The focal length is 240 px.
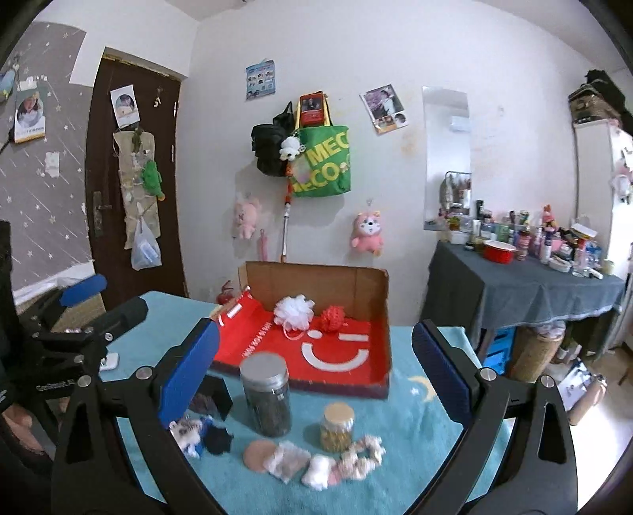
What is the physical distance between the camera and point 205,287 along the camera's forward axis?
179.5 cm

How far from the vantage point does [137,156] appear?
3.849 ft

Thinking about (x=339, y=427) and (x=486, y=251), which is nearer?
(x=339, y=427)

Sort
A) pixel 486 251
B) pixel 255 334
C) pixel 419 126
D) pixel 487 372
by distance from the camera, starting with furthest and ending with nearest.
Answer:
pixel 419 126
pixel 486 251
pixel 255 334
pixel 487 372

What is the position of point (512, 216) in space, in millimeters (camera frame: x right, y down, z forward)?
(1144, -207, 1057)

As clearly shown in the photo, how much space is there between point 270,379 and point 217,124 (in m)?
1.692

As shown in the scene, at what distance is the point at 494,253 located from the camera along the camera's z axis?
0.902 meters

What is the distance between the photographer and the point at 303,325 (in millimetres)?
519

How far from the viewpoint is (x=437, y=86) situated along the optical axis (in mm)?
1065

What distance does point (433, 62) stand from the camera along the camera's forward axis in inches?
40.04

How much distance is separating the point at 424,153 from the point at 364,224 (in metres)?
0.545

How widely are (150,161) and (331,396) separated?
1686 mm

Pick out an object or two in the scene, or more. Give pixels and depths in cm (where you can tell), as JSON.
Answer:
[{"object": "red knitted ball", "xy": [333, 318], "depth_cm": 50.9}, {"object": "cream scrunchie", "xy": [366, 452], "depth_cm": 23.8}, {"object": "cardboard box", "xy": [378, 277], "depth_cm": 54.1}, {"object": "white mesh pouf", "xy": [295, 311]}, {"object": "beige puff", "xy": [256, 456], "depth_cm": 22.5}, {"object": "cluttered side table", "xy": [526, 285]}]

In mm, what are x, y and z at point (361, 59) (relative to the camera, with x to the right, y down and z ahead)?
(287, -1168, 1119)

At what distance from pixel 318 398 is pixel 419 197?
1.233 metres

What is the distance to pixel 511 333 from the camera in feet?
3.051

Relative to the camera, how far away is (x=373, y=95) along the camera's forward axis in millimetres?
1177
